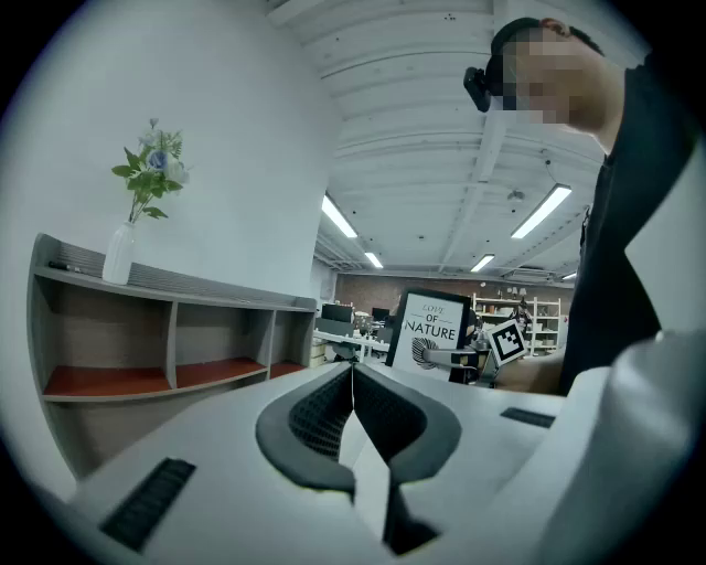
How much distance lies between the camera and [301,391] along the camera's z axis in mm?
71

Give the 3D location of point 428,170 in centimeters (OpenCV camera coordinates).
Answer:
(89.7, -133.3, 166.9)

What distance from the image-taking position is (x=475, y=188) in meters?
1.542

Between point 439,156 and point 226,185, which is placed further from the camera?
point 439,156

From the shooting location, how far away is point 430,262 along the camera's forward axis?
14.044ft

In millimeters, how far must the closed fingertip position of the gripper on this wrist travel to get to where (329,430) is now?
51

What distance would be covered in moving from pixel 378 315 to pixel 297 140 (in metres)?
4.539

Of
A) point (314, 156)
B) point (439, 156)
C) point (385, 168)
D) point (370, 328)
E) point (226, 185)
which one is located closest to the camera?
point (226, 185)

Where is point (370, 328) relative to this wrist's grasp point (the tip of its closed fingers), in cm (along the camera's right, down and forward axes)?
(29.9, 78.8, 284.9)

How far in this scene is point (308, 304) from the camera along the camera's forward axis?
30.60 inches

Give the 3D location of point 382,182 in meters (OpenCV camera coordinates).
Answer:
(0.388, -1.333, 2.017)

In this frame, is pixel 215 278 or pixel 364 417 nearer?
pixel 364 417

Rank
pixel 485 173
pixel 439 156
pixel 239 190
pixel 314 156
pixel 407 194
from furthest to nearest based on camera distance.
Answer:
pixel 407 194, pixel 439 156, pixel 485 173, pixel 314 156, pixel 239 190

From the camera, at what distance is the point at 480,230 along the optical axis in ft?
8.636

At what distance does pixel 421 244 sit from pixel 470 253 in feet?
4.492

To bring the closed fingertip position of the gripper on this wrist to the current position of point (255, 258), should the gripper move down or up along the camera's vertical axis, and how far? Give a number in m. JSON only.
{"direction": "up", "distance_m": 0.144}

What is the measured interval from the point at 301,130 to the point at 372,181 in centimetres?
149.8

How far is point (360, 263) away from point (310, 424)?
464.7cm

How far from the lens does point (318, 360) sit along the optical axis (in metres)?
3.219

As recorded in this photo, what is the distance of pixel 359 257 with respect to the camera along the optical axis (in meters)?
4.673

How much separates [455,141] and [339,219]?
1.653 m

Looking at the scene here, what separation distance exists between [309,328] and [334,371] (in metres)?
0.708

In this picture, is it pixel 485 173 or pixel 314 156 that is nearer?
pixel 314 156

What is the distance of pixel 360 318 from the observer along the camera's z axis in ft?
10.003

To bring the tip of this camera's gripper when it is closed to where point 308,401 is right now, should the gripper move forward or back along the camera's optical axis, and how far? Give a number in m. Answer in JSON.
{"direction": "back", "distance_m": 0.043}

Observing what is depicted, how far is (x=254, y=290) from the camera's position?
570mm

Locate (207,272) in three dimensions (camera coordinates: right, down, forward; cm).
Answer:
(-44.4, -3.1, 41.5)
